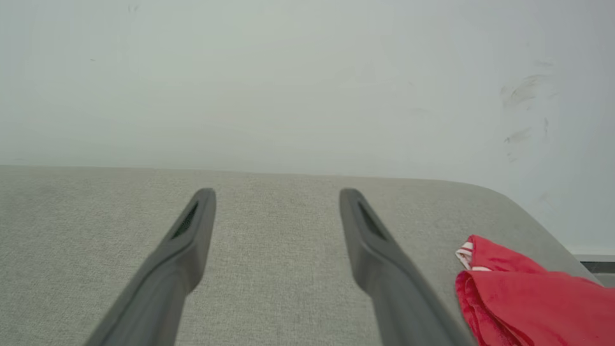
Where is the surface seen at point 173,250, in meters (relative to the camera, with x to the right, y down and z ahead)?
(-0.034, 0.020, 0.076)

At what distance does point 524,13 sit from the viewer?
1.848ft

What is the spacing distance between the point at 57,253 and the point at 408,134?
61.2cm

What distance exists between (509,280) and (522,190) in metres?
0.511

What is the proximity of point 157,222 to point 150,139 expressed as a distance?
347 mm

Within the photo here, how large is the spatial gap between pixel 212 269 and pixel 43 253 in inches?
7.54

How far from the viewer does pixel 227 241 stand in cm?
34.5

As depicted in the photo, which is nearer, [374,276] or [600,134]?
[374,276]

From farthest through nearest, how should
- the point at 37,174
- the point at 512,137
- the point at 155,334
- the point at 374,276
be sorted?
1. the point at 512,137
2. the point at 37,174
3. the point at 374,276
4. the point at 155,334

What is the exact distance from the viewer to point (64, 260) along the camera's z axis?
300 millimetres

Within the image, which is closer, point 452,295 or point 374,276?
point 374,276

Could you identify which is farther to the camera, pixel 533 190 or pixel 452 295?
pixel 533 190

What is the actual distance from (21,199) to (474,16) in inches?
30.67

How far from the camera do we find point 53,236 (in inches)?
13.00

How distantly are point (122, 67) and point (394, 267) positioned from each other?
0.678m

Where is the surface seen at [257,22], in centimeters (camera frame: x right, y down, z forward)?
(-8.9, -27.0, 55.6)

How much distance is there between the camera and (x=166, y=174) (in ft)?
1.609

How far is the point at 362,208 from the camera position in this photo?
3.89 inches

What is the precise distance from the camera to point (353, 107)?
62.9 cm

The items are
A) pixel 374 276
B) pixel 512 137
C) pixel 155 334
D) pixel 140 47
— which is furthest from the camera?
pixel 512 137

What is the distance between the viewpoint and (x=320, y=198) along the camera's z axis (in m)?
0.443

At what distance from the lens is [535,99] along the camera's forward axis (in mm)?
631

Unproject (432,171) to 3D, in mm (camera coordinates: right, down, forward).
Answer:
(263, -3, 693)
